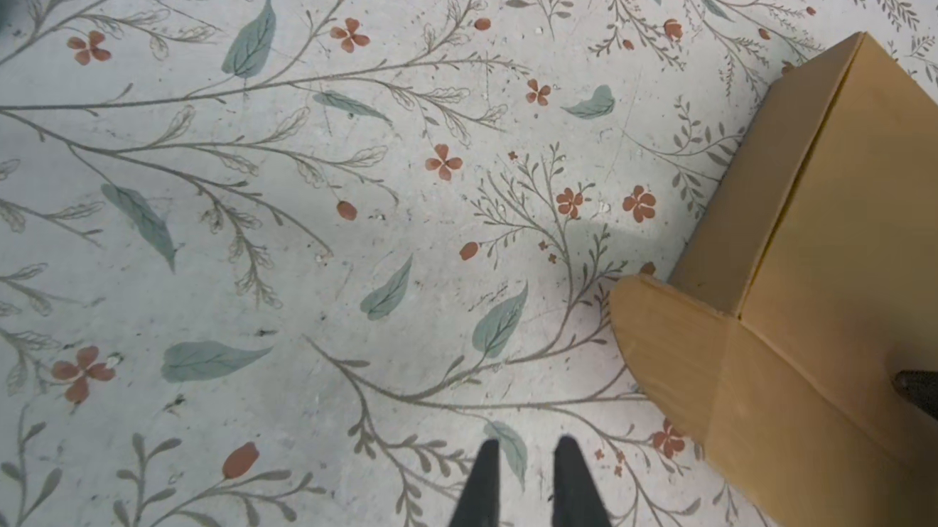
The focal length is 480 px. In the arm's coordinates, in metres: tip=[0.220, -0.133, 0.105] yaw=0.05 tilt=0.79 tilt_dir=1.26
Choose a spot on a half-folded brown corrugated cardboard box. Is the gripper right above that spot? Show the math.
Half-folded brown corrugated cardboard box: pixel (878, 238)
Going straight down, the gripper lands at: (443, 399)
Error right in the picture ≈ 0.162 m
Error up in the picture ≈ 0.056 m
Picture right, in the arm's axes = (cos(yaw), sin(yaw)) = (cos(0.05), sin(0.05)) = (0.999, 0.050)
Picture up, in the arm's axes = (-sin(yaw), cos(yaw)) = (-0.050, 0.999)
Move = error right × picture right + error up × picture up = 0.162 × (0.999, 0.050) + 0.056 × (-0.050, 0.999) = (0.159, 0.064) m
Goal = tip + move = (0.220, -0.133) + (0.159, 0.064) = (0.379, -0.069) m
Distance to move = √(0.159² + 0.064²) = 0.171 m
Lined up (within 0.02 m)? 0.171 ≥ 0.02, so no
